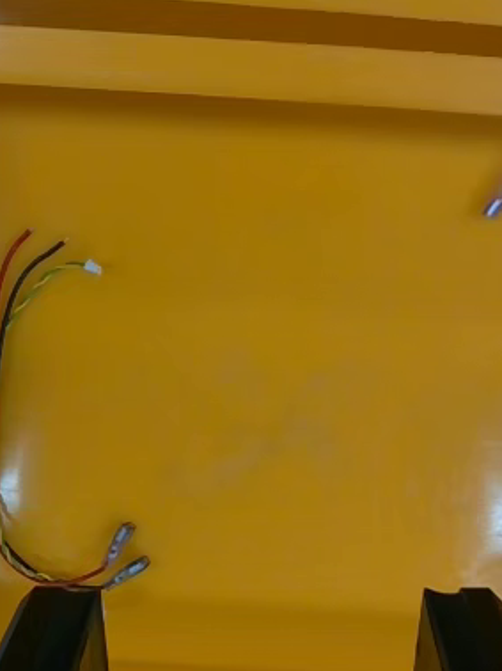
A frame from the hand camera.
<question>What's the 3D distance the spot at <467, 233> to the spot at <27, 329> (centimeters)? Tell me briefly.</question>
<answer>17.6 cm or so.</answer>
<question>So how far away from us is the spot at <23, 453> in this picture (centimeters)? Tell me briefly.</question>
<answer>Close to 30.4 cm.</answer>
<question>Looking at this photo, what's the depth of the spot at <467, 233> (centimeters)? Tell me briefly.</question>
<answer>Roughly 26.1 cm from the viewpoint.</answer>
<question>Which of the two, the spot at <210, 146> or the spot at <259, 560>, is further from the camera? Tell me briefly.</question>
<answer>The spot at <259, 560> lies farther out.</answer>
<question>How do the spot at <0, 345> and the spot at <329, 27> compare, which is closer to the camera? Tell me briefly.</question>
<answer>The spot at <329, 27> is closer.</answer>
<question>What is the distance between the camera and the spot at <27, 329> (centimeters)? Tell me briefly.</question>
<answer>It's 28.1 cm away.</answer>
